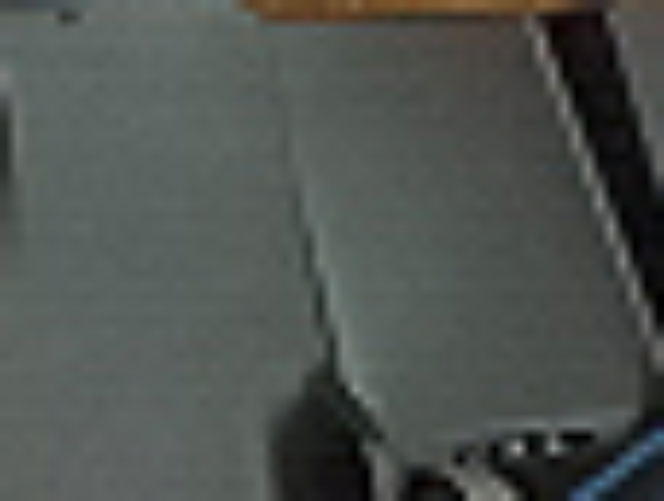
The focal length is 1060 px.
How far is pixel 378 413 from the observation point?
18.47 inches

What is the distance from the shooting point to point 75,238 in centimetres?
43.7

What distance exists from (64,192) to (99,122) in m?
0.036

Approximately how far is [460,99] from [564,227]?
0.284 ft

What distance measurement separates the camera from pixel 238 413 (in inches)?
16.80

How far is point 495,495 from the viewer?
0.362 m

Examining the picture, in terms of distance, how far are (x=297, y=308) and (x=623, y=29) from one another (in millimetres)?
250

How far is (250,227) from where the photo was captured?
0.460 meters

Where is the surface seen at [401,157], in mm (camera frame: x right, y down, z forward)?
(34, -46, 538)

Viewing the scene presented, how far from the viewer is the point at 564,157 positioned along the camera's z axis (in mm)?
572

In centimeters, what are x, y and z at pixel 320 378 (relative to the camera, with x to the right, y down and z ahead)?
(-0.5, 5.4, 44.2)

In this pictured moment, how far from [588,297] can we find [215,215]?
200 mm

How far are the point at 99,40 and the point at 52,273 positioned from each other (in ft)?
0.364

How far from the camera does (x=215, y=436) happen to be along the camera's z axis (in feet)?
1.381

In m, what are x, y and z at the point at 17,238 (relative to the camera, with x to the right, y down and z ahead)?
(-0.130, -0.005, 0.429)

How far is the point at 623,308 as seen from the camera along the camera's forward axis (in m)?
0.542

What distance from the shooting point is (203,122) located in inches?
18.56

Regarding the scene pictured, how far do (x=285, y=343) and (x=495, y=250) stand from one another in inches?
5.49
